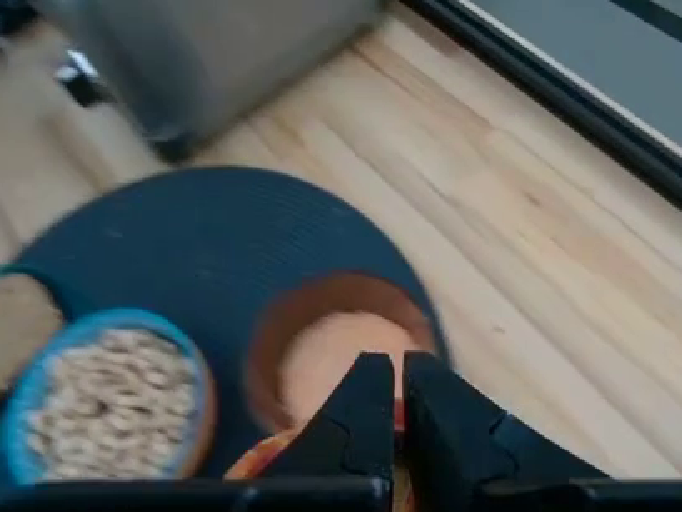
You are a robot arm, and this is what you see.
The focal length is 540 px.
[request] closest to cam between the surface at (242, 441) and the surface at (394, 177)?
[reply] The surface at (242, 441).
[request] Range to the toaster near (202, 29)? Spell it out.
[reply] Thirty-nine centimetres.
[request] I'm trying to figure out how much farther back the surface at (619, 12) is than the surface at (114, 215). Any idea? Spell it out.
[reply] One hundred fourteen centimetres.
